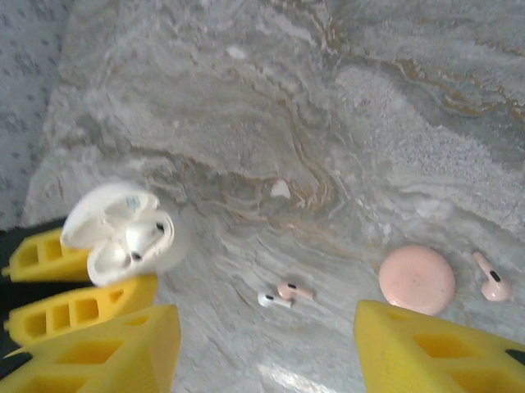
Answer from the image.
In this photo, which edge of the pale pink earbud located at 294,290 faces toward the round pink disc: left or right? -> Right.
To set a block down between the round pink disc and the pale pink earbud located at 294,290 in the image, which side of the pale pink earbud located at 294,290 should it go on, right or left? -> Right.
